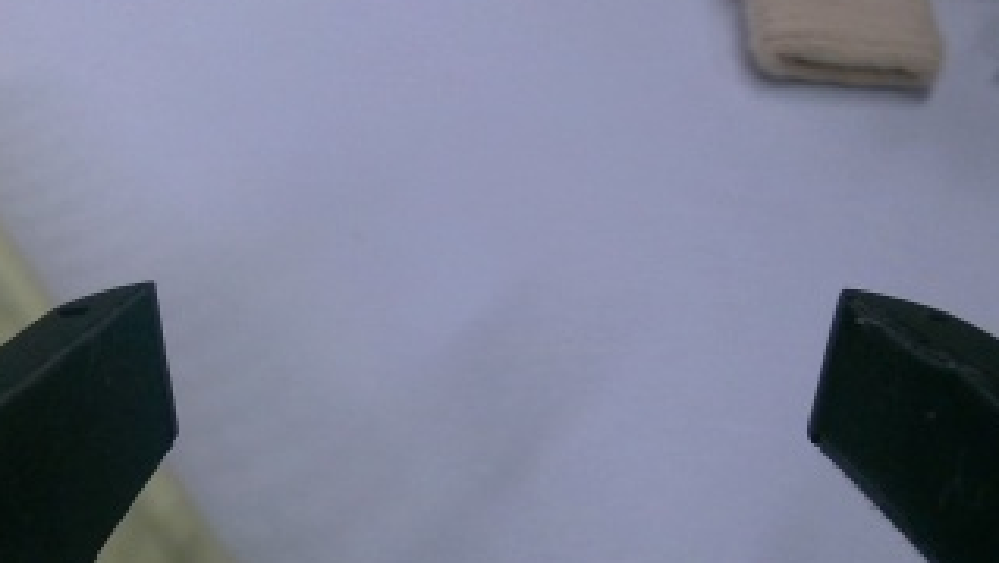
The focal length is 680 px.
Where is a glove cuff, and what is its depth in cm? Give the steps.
Location: (840, 23)
Edges: (742, 22), (934, 22)
Span in the image = 934 - 742 = 192 px
Physical span ≈ 7.6 cm
Depth = focal length * physical span / span in the image = 680 * 7.6 / 192 = 26.9 cm
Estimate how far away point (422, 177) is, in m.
0.25
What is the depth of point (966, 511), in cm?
6.5
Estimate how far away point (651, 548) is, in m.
0.19
